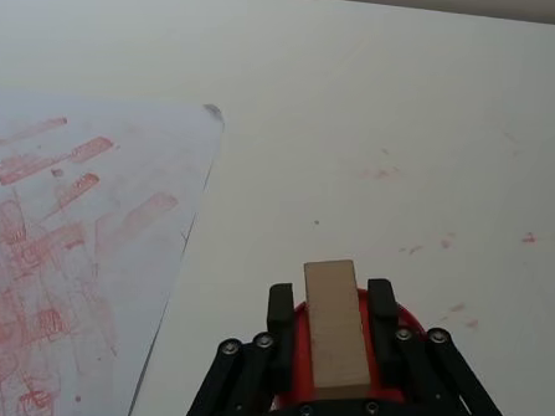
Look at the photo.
[request] So how far away from us is the stamp at x=337, y=337 in this picture? Report lengths in millimetres. Digits only.
[reply] 148
[request] Next, the distance between the stamp at x=337, y=337 and point x=525, y=106. Report lengths in millimetres. Digits only.
[reply] 235
[request] So how far away from us is point x=129, y=96 in this picture? Report lengths in millimetres. Digits only.
[reply] 308
[request] which one closer to camera, point x=86, y=1 or point x=394, y=193?
[reply] point x=394, y=193
[request] For point x=384, y=298 and point x=525, y=106, whose distance to the camera is larger?
[reply] point x=525, y=106
